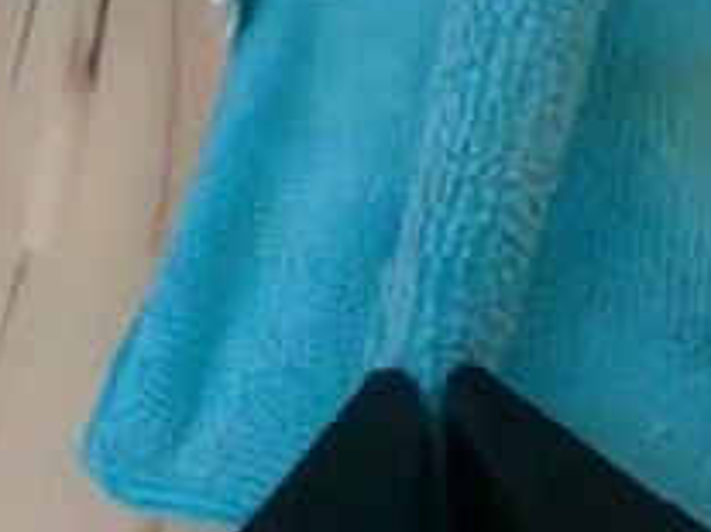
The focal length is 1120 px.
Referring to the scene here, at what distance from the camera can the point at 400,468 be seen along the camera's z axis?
0.082 metres

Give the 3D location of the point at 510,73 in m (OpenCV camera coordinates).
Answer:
(0.016, -0.021, 0.119)

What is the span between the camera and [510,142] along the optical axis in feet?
0.385

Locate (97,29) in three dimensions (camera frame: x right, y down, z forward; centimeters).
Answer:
(-5.5, -5.0, 23.3)

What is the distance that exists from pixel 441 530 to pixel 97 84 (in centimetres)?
16.1

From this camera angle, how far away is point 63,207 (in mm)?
226

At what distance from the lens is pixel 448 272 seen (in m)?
0.115

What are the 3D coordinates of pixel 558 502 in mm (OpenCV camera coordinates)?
(14, 16, 76)

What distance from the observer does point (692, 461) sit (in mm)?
130

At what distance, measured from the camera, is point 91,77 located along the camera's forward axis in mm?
231

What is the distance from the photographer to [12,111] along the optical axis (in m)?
0.238

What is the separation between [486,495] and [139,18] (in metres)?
0.170

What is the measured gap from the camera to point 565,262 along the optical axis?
132mm

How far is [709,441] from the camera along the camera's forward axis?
5.16 inches

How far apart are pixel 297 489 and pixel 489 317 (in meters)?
0.041

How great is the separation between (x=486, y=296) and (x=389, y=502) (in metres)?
0.041
